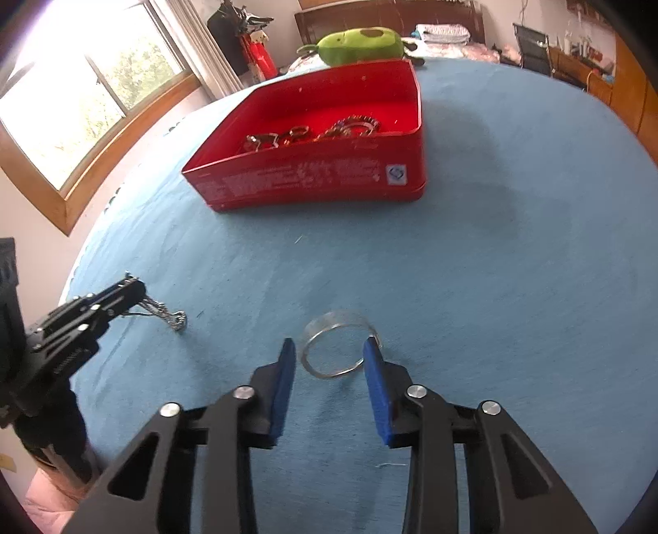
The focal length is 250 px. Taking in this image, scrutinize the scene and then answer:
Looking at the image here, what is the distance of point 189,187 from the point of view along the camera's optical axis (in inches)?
13.05

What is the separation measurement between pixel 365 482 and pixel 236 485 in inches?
4.61

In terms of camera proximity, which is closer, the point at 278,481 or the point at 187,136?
the point at 278,481

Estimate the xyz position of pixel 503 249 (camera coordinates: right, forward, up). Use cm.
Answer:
(13.3, 15.7, 2.4)

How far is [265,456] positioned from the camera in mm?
138

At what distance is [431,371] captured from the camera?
0.139 meters

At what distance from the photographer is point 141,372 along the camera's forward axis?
0.198m

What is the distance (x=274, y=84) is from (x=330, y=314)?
14.47 inches

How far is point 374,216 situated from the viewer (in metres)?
0.203

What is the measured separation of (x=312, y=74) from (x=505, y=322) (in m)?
0.390

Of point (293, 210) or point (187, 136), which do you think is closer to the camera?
point (293, 210)

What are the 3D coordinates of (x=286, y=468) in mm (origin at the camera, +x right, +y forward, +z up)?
(-28, 132, -125)

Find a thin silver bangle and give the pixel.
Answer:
[337, 348]

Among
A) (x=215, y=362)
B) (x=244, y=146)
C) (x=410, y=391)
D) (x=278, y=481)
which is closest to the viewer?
(x=410, y=391)

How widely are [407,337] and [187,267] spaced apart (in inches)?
8.91

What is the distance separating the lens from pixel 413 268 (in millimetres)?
173

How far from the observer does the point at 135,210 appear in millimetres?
382

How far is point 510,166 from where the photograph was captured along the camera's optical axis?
18.8cm
